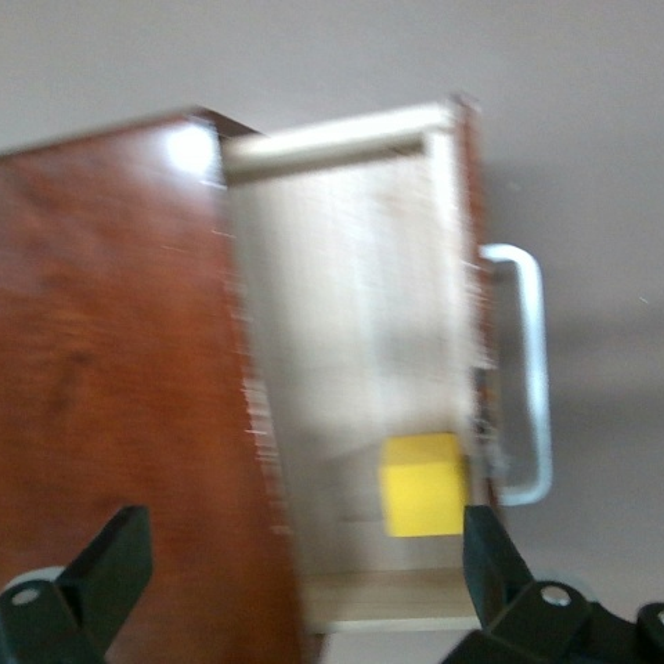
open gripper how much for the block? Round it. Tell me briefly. Just about 5 cm.
